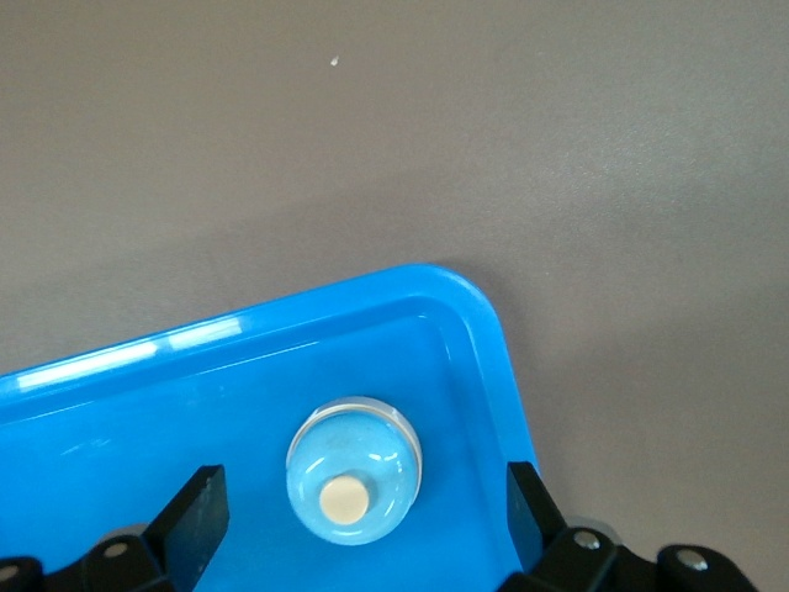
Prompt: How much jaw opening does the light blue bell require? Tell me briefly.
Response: About 60 millimeters.

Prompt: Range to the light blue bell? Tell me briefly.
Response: Approximately 198 millimeters.

